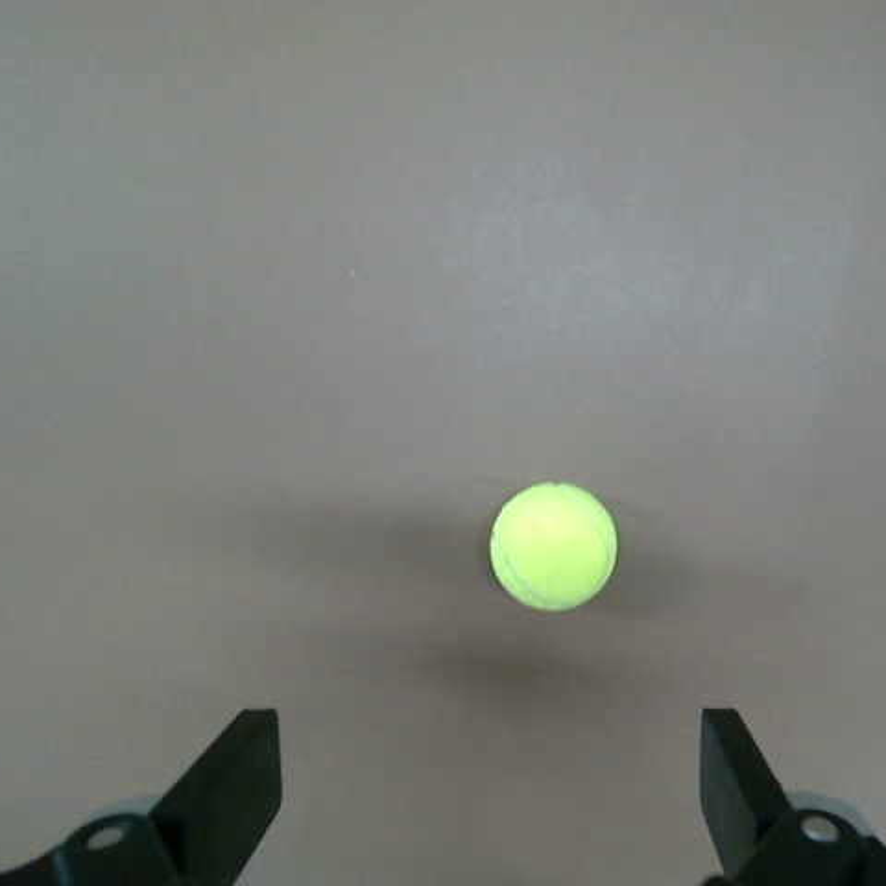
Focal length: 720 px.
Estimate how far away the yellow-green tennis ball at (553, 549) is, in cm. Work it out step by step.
Physical size ≈ 6.4 cm
Edges: (553, 484), (553, 610)
Apparent size = 610 − 484 = 126 px
Depth = focal length × physical size ÷ apparent size = 720 × 6.4 ÷ 126 = 36.6 cm
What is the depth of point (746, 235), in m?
0.389
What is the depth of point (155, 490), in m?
0.405
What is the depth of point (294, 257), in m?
0.393
